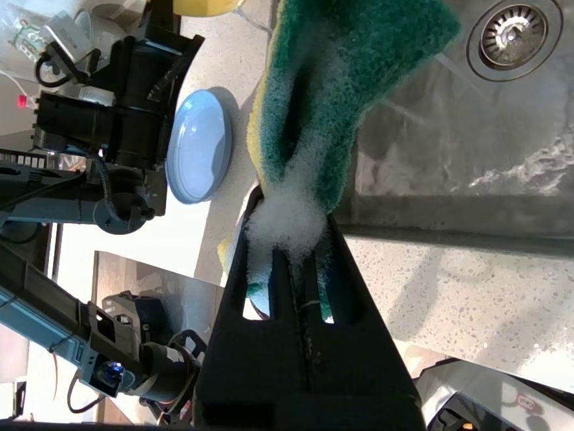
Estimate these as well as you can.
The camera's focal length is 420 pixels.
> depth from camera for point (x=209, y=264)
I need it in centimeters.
70.5 centimeters
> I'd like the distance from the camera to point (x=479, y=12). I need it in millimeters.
616 millimeters
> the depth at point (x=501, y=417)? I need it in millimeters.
941 millimeters
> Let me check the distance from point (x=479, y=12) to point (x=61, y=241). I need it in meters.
1.351 meters
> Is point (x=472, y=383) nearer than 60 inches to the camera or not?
yep
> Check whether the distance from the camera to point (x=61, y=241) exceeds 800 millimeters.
yep
